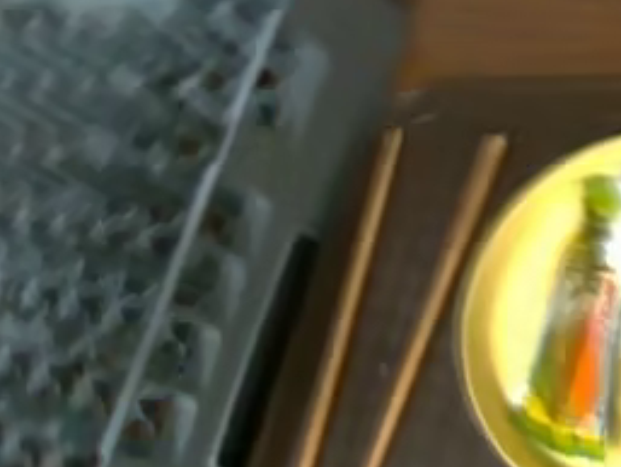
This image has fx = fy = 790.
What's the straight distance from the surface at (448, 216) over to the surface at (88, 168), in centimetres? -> Looks like 32.4 centimetres.
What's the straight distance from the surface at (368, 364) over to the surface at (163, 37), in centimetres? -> Looks like 32.6 centimetres.
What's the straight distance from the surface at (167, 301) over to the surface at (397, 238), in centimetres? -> Looks like 13.5 centimetres.
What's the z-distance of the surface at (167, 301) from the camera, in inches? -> Close to 16.3 inches.
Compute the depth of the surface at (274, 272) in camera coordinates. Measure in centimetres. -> 46.0 centimetres.
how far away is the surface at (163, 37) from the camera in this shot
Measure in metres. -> Estimated at 0.627 metres.
